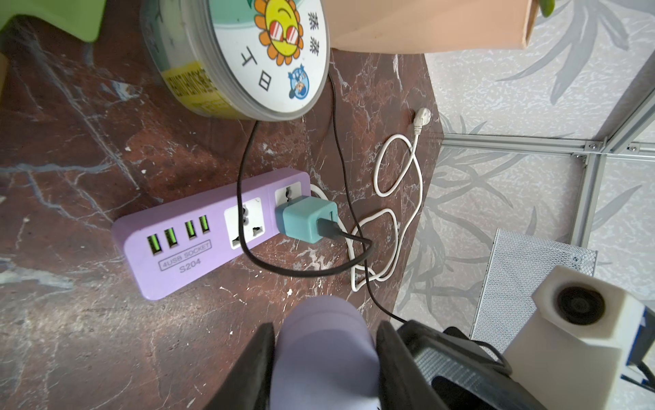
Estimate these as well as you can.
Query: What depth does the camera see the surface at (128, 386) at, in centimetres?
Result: about 17.7 centimetres
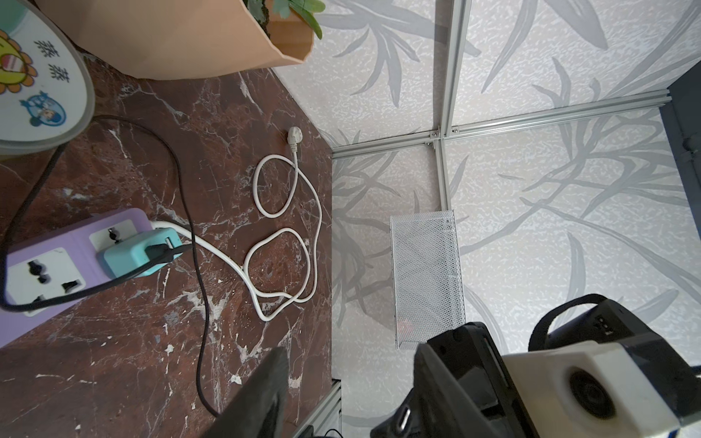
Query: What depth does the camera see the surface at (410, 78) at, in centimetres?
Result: about 62.4 centimetres
